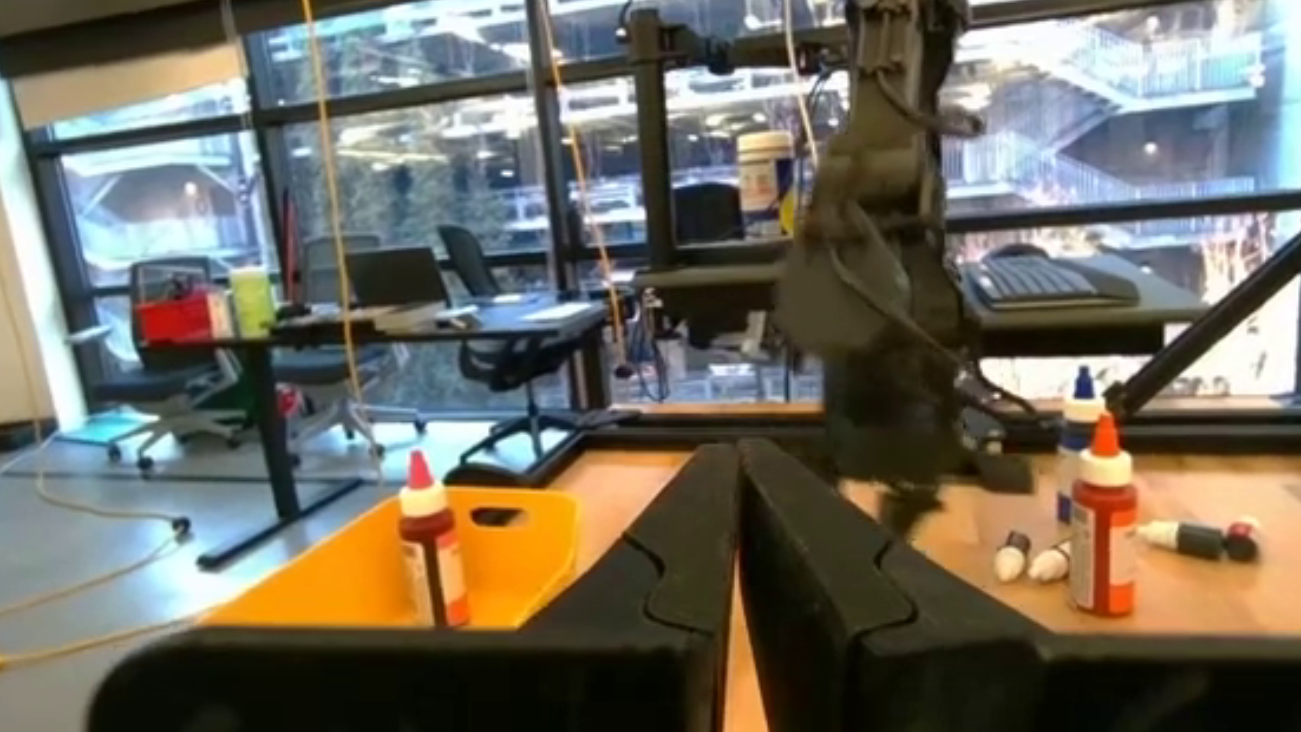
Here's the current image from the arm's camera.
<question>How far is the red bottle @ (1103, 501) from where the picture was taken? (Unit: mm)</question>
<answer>Depth: 435 mm.</answer>
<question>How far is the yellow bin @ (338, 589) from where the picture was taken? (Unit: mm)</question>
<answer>Depth: 460 mm.</answer>
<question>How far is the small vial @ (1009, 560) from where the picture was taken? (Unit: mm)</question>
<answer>Depth: 499 mm.</answer>
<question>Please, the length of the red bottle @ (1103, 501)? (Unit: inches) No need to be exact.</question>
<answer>Best guess, 5 in.</answer>
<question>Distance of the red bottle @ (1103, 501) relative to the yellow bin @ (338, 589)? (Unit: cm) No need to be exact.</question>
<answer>Around 45 cm, point to point.</answer>
